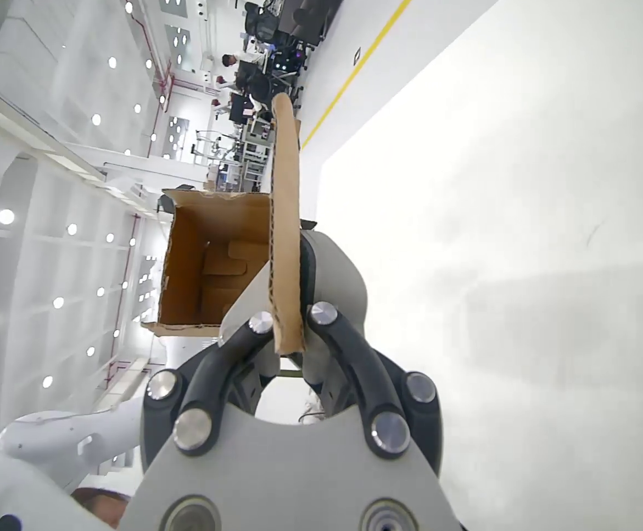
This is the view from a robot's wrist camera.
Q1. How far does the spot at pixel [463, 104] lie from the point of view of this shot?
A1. It's about 32.7 cm away.

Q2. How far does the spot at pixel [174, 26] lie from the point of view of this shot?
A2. It's about 504.1 cm away.

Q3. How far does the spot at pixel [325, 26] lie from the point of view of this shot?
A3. It's about 266.2 cm away.

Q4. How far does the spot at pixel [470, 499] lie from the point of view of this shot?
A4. It's about 27.4 cm away.

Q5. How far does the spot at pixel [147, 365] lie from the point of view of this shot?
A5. It's about 569.6 cm away.

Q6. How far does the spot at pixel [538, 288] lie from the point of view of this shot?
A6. It's about 23.6 cm away.

